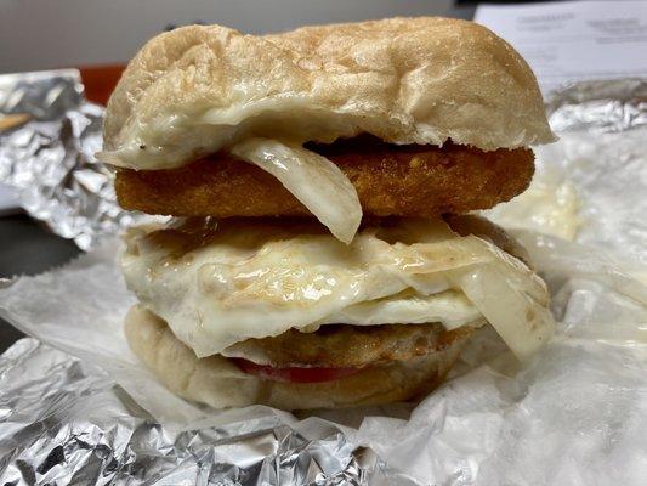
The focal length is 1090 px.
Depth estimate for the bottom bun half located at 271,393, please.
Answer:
I'd say 27.1 centimetres.
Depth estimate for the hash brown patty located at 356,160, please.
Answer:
I'd say 25.5 centimetres.
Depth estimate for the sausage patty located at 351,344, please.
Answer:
I'd say 25.5 centimetres.
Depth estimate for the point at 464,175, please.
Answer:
I'd say 25.7 centimetres.
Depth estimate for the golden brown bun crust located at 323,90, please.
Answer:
I'd say 24.2 centimetres.
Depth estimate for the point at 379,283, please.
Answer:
I'd say 24.3 centimetres.
